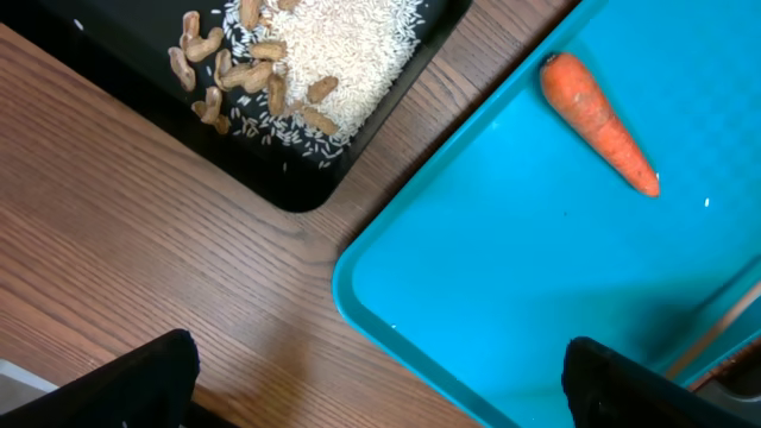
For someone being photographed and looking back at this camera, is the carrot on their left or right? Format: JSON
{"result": "left"}

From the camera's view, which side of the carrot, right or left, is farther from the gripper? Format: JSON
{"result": "right"}

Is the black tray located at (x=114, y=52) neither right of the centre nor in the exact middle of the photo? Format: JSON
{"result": "yes"}

